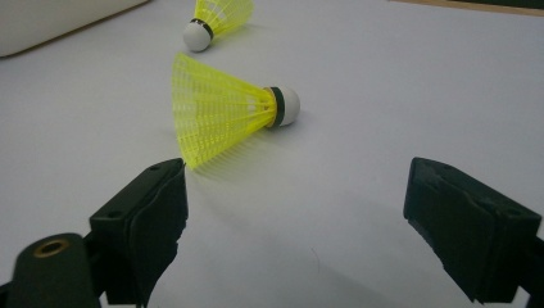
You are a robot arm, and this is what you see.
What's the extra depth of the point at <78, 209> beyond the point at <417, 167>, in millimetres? The range offset of the point at <78, 209> beyond the point at <417, 167> is 65 millimeters.
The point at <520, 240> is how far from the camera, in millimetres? The camera is separated from the point at <520, 240> by 61 millimeters.
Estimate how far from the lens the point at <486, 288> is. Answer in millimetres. Seen from the camera, the point at <486, 288> lies at a depth of 66 millimeters.
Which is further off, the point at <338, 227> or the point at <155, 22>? Comparing the point at <338, 227> with the point at <155, 22>, the object at greater depth is the point at <155, 22>.
